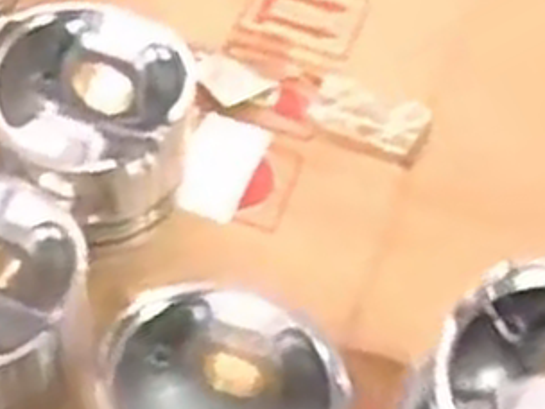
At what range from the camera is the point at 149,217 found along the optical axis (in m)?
0.77

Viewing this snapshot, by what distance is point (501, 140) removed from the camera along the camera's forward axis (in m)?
0.84

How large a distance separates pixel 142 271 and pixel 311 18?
0.709 ft

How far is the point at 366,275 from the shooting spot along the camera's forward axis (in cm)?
77.0

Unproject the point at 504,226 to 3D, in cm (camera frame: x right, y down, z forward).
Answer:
(13.0, 1.3, 81.2)

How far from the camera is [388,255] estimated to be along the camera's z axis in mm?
775

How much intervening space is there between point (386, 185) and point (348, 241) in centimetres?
4.0

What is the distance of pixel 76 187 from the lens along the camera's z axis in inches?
27.83

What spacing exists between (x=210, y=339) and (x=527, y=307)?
0.14 m

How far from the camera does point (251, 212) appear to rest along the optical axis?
0.78m

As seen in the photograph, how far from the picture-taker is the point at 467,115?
844 millimetres

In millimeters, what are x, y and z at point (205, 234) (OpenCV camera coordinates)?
(-38, 17, 771)

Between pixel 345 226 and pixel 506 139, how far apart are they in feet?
0.41

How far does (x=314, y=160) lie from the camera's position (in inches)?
31.64

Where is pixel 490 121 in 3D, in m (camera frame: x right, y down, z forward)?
(0.126, -0.049, 0.841)

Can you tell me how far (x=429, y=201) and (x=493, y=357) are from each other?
6.72 inches

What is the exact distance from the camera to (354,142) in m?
0.82
